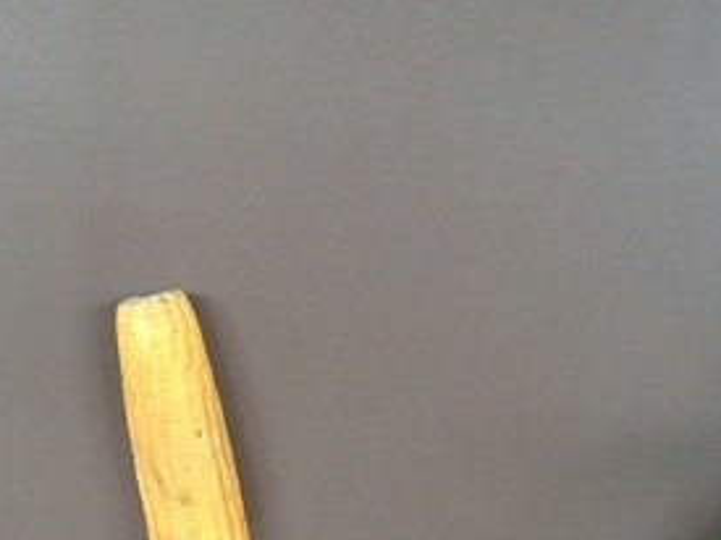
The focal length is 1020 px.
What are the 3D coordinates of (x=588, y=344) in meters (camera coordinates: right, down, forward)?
(0.117, 0.040, 0.540)

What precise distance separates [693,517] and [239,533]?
24.4 cm

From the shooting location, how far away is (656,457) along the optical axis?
0.548 meters

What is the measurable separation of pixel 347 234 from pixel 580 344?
13.4cm

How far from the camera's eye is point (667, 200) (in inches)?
21.10

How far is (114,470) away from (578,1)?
33.5 centimetres

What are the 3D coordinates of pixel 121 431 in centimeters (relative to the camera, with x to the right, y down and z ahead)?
(-12.8, 8.7, 53.1)

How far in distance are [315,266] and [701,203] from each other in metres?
0.196

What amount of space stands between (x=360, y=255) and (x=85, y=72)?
0.546 feet

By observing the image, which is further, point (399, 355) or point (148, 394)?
point (399, 355)

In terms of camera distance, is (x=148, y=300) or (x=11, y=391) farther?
(x=11, y=391)

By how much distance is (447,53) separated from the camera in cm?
52.3

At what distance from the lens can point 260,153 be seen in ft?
1.712

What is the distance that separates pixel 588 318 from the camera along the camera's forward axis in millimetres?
539

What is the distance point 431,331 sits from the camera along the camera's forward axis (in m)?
0.535

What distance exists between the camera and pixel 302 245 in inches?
20.76

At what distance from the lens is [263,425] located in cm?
53.5

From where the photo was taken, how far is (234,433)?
0.534 metres

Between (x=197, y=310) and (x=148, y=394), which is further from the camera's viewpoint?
(x=197, y=310)

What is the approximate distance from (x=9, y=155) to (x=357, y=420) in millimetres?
227

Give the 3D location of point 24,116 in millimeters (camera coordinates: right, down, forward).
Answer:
(-171, -78, 513)
